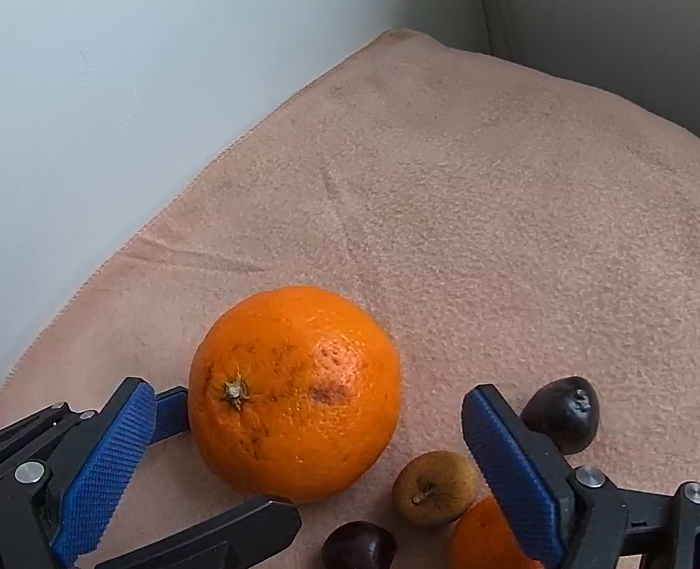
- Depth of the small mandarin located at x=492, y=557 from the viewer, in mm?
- Roughly 92 millimeters from the viewpoint.
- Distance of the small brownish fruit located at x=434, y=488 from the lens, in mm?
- 115 millimeters from the camera.
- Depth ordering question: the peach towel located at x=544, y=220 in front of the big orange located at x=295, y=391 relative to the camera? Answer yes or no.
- no
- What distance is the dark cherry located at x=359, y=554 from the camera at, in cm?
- Maybe 11 centimeters.
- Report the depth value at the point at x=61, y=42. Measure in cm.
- Its depth is about 15 centimeters.
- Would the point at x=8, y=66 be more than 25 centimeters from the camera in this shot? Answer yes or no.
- no
